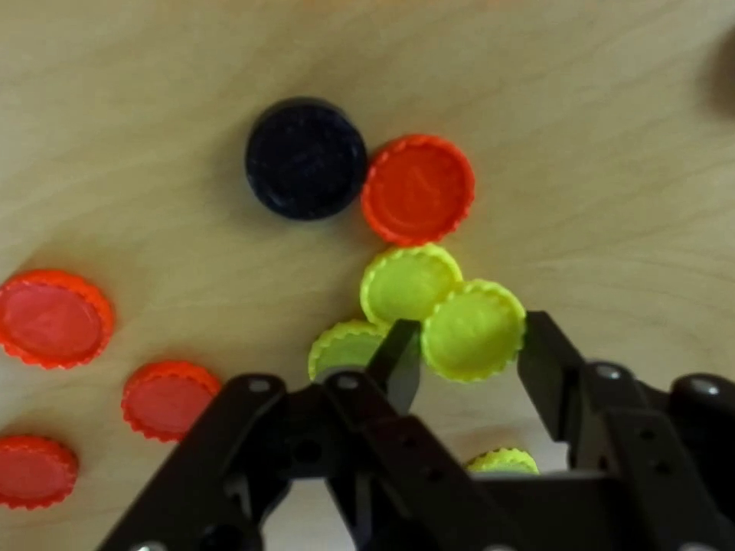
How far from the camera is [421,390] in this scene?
0.697 ft

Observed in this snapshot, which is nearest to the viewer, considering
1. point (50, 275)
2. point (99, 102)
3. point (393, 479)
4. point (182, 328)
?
point (393, 479)

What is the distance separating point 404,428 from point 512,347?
8.2 centimetres

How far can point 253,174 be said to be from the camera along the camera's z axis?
145 millimetres

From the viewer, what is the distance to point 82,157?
143mm

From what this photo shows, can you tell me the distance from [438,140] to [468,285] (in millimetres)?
44

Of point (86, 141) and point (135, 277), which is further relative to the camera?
point (135, 277)

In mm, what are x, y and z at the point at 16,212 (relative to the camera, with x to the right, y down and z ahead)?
(-93, -17, 148)

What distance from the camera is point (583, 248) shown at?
185mm

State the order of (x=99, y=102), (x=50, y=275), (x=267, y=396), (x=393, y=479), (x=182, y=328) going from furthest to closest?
(x=182, y=328) > (x=50, y=275) > (x=99, y=102) > (x=267, y=396) > (x=393, y=479)

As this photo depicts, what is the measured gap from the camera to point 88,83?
134 mm

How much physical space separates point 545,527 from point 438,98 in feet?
0.354

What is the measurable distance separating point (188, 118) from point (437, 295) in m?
0.088

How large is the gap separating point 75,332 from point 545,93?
151 mm

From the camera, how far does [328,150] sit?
0.479ft

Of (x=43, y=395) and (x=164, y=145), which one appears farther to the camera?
(x=43, y=395)

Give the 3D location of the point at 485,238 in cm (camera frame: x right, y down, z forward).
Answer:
(3.7, -1.2, 17.7)

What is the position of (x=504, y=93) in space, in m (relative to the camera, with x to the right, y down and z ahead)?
(0.037, -0.049, 0.152)

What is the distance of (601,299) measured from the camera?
19.9 centimetres

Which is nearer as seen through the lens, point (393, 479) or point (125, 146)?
point (393, 479)

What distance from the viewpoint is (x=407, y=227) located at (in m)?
0.165

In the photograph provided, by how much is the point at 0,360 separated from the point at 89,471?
2.23 inches

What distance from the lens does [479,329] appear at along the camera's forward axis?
0.558 ft
